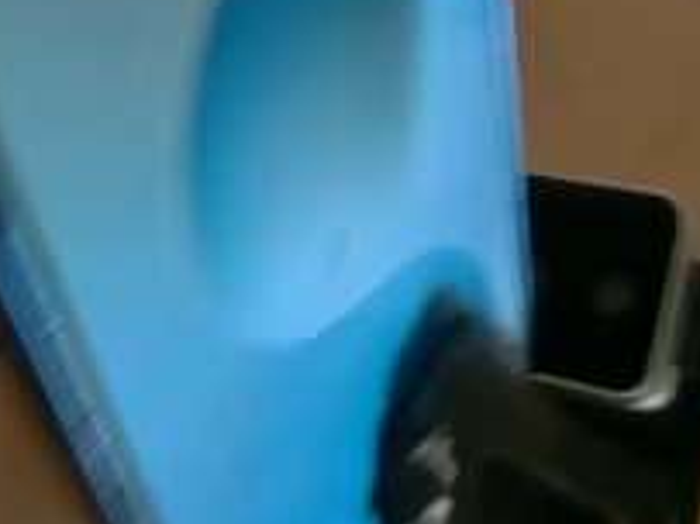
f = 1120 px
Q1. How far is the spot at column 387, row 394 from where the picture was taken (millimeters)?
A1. Close to 137 mm.

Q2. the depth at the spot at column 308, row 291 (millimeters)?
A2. Approximately 119 mm.

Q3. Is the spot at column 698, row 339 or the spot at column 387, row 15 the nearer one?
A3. The spot at column 387, row 15, I think.

